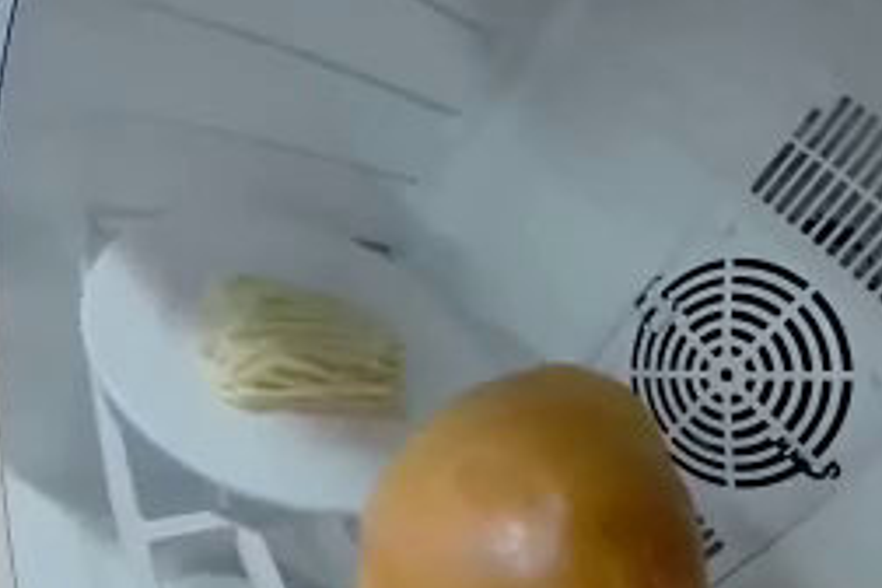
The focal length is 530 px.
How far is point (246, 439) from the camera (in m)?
0.135
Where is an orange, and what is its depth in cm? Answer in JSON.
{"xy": [523, 579], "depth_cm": 7.3}
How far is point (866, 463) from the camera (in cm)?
15.1
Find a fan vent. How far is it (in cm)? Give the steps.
Location: (736, 369)
Opposite edges: (740, 257), (740, 491)
Apparent size = 491 - 257 = 234 px
Physical size ~ 8.1 cm
Depth = focal length * physical size / apparent size = 530 * 8.1 / 234 = 18.3 cm
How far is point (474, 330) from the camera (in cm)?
25.9
